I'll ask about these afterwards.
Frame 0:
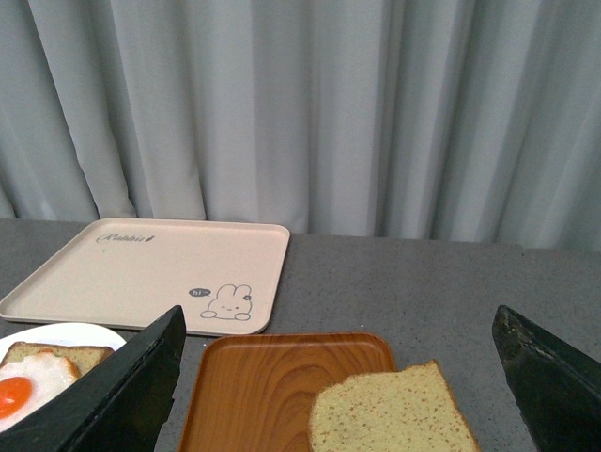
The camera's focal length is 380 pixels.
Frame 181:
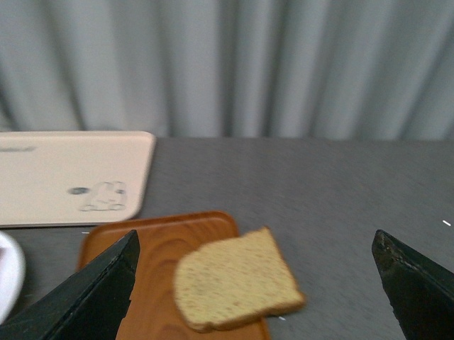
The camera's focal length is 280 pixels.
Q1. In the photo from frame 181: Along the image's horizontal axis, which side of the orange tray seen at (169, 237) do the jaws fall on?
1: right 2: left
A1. 1

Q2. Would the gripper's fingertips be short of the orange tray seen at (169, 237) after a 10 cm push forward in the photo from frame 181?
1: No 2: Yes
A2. 2

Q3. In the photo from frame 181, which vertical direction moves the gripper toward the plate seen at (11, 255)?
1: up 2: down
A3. 2

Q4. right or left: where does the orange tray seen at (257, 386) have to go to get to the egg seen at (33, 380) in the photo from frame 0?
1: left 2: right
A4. 1

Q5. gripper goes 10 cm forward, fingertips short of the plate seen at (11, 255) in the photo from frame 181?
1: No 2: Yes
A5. 2

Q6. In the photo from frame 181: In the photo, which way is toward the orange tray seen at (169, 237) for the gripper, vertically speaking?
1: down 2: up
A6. 1

